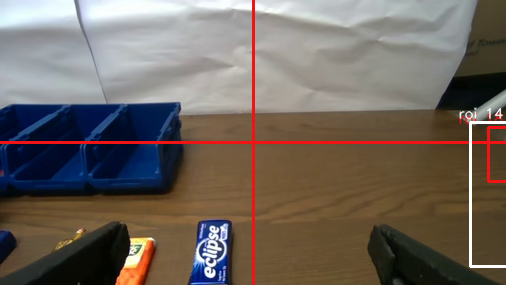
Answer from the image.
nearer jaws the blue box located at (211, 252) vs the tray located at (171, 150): the blue box
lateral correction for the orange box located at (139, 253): left by 11.9 cm
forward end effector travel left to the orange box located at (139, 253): 10.7 cm
